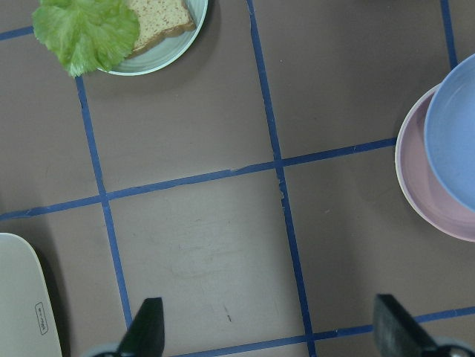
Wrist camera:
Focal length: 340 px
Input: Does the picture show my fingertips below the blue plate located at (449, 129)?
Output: Yes.
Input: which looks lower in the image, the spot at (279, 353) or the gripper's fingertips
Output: The spot at (279, 353) is lower in the image.
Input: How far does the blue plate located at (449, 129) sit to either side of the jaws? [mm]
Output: About 251 mm right.
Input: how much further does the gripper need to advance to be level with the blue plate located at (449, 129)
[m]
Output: Roughly 0.288 m ahead of the tips.
